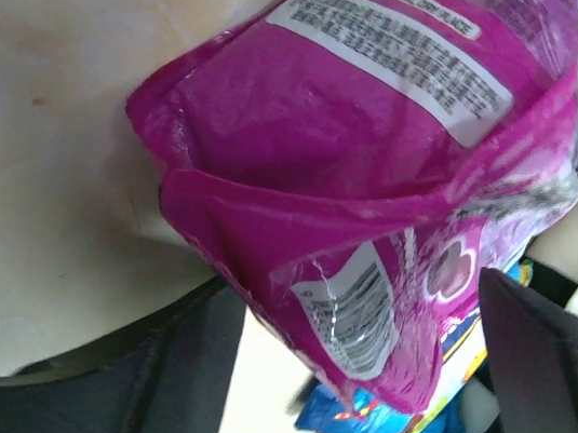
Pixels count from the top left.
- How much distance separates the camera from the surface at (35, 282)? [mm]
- Its depth is about 107 millimeters.
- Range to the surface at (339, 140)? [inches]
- Looks like 3 inches.
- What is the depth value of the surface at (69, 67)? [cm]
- The camera is 9 centimeters from the surface at (69, 67).
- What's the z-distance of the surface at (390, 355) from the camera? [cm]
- Around 12 centimeters.
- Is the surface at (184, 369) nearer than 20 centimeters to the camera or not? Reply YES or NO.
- YES.
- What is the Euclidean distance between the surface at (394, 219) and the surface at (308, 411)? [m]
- 0.19 meters
